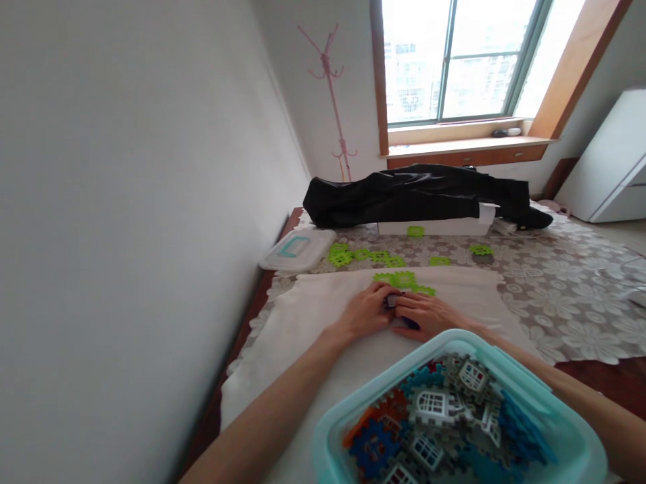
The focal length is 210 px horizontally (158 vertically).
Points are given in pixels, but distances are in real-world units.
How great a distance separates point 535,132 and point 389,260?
8.249ft

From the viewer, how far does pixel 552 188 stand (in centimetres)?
183.4

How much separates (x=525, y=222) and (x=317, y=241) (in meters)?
0.65

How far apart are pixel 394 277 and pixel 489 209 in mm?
356

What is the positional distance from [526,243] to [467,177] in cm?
31.9

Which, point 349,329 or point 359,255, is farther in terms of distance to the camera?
point 359,255

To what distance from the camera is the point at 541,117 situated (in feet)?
4.92

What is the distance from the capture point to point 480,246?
547 millimetres

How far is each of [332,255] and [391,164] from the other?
5.357 ft

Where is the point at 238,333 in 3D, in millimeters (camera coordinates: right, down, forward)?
(-173, 260, 518)

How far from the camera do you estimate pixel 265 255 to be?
73.5cm

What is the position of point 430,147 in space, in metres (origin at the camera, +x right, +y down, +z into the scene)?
(1.002, -1.180, 1.820)

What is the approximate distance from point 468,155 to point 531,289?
197.6cm

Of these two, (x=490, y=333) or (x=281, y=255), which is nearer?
(x=490, y=333)

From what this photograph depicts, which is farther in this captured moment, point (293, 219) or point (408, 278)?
point (293, 219)

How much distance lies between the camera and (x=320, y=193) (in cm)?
73.9

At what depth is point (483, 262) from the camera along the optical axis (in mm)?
499

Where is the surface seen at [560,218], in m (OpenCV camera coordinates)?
(0.836, -0.108, 0.594)

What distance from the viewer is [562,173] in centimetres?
169.3

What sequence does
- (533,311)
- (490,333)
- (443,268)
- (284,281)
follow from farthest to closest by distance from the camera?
(284,281) > (443,268) > (533,311) > (490,333)

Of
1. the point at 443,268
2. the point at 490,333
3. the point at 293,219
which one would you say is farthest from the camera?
the point at 293,219

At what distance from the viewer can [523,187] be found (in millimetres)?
493

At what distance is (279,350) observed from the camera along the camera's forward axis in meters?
0.43
